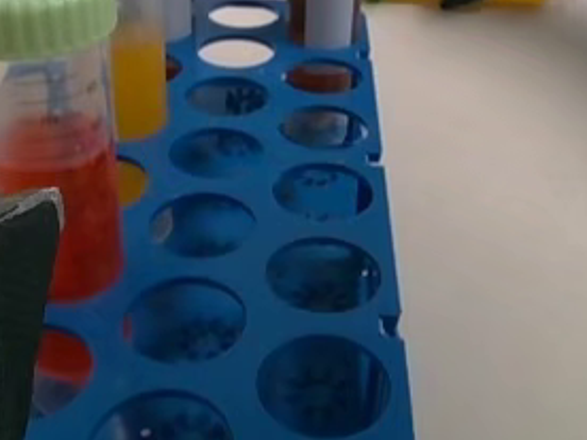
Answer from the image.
By my estimate, point (x=86, y=181) is 178 millimetres from the camera.
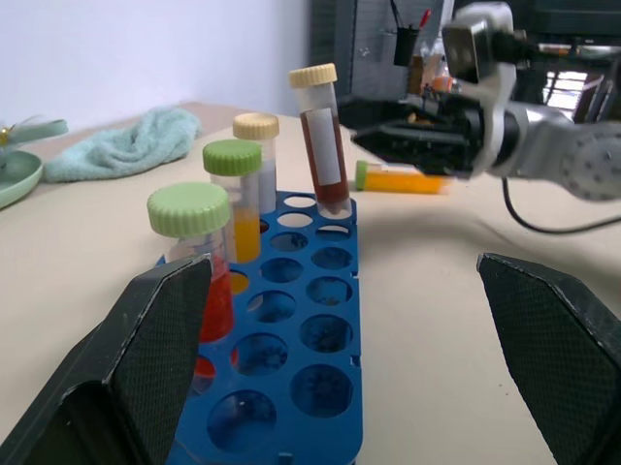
By my estimate, point (x=478, y=124) is 279 millimetres from the camera.
